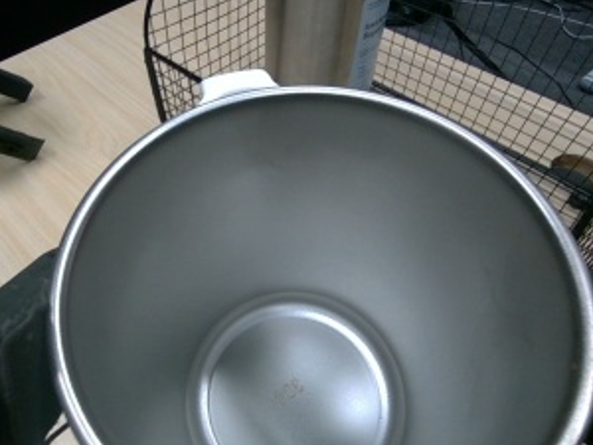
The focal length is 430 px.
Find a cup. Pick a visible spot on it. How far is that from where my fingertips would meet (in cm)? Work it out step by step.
Where the fingertips would meet: pixel (294, 254), depth: about 11.2 cm
Cup: pixel (327, 279), depth: about 10.8 cm
Ahead = object depth - fingertip depth = 10.8 - 11.2 = -0.4 cm
Right of the fingertips: about 0.8 cm
Down from the fingertips: about 0.6 cm
Distance = sqrt(ahead^2 + right^2 + down^2) = sqrt((-0.4)^2 + 0.8^2 + 0.6^2) = 1.1 cm
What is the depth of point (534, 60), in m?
1.562
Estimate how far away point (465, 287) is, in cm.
8.6
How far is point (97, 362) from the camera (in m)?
0.074
